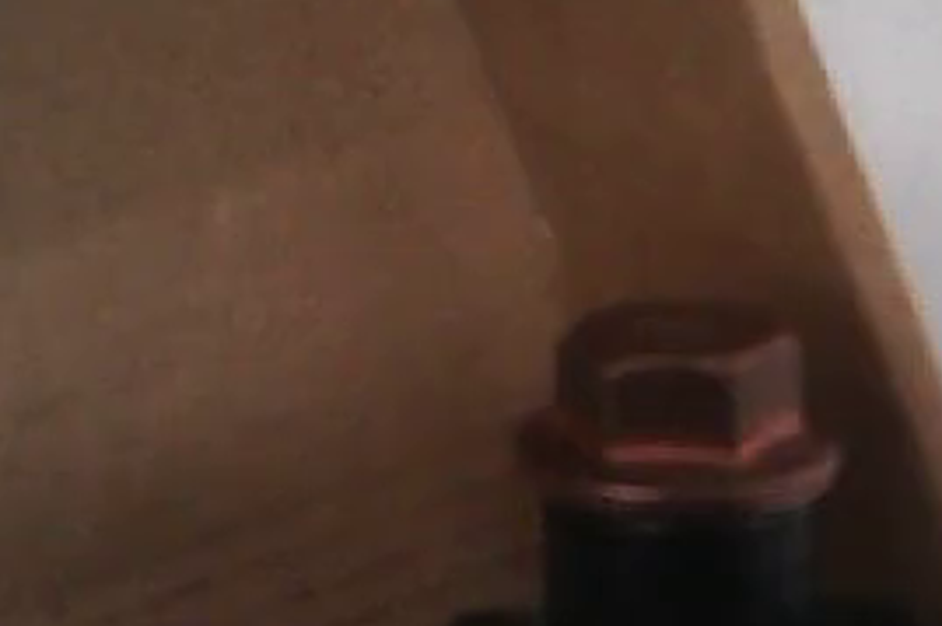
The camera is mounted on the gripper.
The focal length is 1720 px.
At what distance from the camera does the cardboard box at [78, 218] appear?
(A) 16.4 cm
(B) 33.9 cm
A
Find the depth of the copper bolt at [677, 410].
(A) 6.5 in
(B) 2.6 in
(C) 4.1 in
C
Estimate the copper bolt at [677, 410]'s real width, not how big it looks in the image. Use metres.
0.016 m
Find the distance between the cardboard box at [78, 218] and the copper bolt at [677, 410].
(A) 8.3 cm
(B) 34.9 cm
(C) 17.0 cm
A
